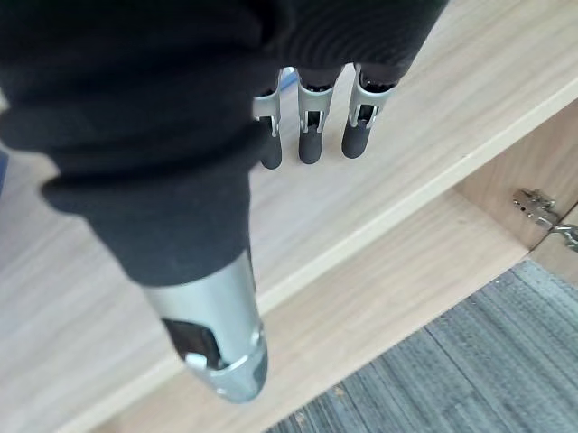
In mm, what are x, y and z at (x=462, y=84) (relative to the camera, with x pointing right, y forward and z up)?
(105, 158, 82)

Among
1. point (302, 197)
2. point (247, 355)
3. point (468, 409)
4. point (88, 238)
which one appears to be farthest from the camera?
point (468, 409)

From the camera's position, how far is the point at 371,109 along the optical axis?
0.135 metres

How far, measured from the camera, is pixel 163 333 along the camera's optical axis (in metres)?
0.148

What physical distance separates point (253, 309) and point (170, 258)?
3.1 cm

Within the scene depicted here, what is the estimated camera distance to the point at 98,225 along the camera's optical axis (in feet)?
0.174

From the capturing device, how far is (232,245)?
6.7 cm

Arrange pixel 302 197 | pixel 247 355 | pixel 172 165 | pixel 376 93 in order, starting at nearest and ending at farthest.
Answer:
1. pixel 172 165
2. pixel 247 355
3. pixel 376 93
4. pixel 302 197

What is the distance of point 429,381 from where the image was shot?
0.455 meters

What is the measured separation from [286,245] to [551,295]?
543mm

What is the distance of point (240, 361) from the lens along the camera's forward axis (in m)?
0.081

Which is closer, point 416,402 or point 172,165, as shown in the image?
point 172,165

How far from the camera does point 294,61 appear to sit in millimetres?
62

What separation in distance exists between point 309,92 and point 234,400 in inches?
5.24

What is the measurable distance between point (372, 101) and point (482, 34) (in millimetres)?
108

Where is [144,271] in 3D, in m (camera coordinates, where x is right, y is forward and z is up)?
(-0.030, 0.061, -0.010)

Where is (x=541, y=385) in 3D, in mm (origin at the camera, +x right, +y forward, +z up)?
(387, 399, -237)

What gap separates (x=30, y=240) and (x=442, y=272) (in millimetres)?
530

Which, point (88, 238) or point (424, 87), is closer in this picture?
point (424, 87)

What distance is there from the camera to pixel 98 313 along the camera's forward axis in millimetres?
167

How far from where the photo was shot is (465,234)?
471 mm

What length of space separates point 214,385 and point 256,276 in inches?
2.56
